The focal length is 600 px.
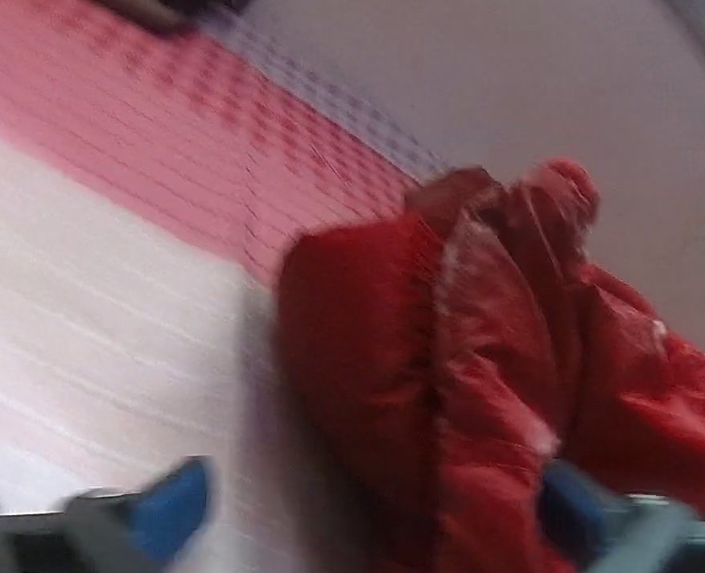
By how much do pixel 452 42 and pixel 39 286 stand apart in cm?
51.2

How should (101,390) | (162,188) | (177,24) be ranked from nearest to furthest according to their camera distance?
(101,390) → (162,188) → (177,24)

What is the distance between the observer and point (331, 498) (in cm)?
20.9

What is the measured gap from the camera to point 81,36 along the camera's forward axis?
33.3 cm

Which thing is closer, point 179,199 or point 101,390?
point 101,390

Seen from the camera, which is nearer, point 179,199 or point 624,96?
point 179,199

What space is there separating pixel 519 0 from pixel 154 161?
0.44 metres

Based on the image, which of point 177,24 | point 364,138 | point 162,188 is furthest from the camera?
point 364,138

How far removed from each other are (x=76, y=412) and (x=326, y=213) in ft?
0.79

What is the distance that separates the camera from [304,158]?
0.43m

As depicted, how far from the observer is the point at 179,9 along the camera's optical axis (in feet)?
1.41

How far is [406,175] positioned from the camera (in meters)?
0.57

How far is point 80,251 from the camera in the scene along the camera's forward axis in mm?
213

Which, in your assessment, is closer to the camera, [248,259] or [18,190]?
[18,190]

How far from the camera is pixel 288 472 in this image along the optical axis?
20.6 cm

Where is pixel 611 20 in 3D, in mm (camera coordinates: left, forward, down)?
(-270, 552, -290)

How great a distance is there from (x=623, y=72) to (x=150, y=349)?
1.937 feet

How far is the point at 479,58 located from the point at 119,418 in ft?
1.77

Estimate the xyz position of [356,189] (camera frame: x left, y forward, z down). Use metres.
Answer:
(-0.003, 0.457, -0.074)

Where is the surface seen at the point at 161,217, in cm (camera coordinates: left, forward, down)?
(8.6, 26.0, -3.2)

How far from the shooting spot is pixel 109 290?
21.0 cm

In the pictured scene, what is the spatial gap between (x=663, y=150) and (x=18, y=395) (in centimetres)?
69.5

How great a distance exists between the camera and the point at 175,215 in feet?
0.89
